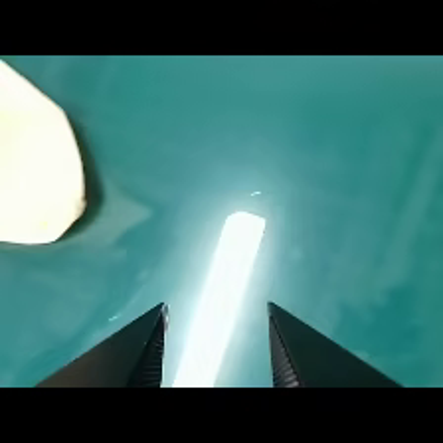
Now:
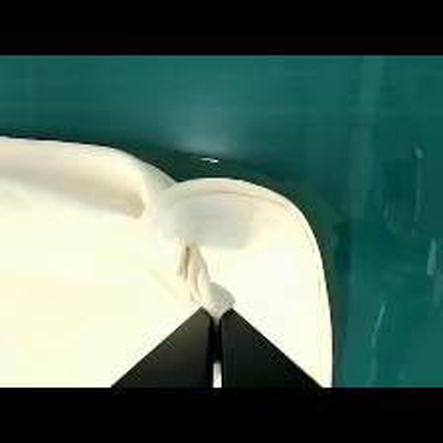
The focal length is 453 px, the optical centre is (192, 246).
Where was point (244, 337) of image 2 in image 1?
on the gripper
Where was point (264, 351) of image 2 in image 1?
on the gripper
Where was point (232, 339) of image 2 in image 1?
on the gripper
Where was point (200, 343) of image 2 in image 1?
on the gripper
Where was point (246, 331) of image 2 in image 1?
on the gripper
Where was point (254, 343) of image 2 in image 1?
on the gripper
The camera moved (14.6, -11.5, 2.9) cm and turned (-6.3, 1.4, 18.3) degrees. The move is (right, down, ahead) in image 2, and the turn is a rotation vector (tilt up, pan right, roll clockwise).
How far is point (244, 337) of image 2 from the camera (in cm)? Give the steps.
Match in image 1: it moves with the camera, so can't triangulate
Depth ≈ 13.3 cm
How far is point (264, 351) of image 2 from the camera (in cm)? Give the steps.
Match in image 1: it moves with the camera, so can't triangulate
Depth ≈ 12.3 cm
